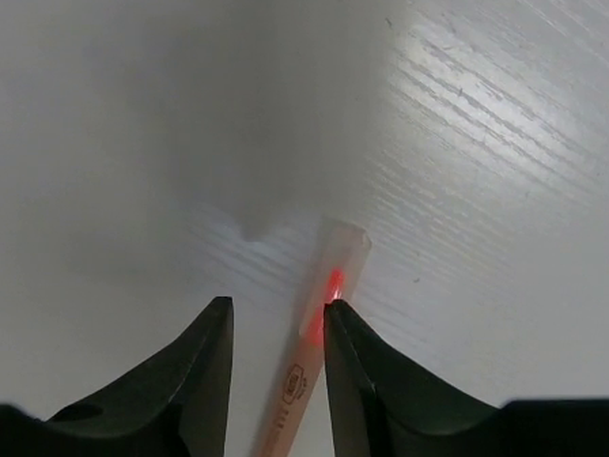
Seen from the camera, which is farther off, the thin pink stick near (302, 408) or point (490, 3)? Answer: The thin pink stick near (302, 408).
Of point (378, 306) and point (276, 11), which one is farther from the camera? Answer: Point (378, 306).
Is it point (328, 310) or point (99, 106) that's closer to the camera? Answer: Point (328, 310).
Based on this photo, what's the distance between point (303, 169) and the thin pink stick near (302, 408) (m)? Answer: 0.094 metres.
Please tell me the depth of point (303, 169) as seen from the camera. Use m. Answer: 0.159 metres.
What depth does the camera see point (226, 56) at (m)? Answer: 0.145 metres.
